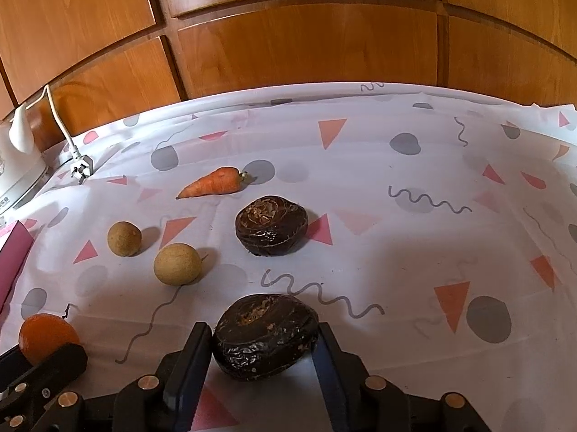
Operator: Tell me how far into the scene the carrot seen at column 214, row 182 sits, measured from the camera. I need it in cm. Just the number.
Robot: 21.3
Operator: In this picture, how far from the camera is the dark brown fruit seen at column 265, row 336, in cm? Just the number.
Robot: 10.3
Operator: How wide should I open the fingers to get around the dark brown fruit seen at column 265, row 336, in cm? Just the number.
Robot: 4.2
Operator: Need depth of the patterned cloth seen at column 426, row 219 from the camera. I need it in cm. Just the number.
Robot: 16.5
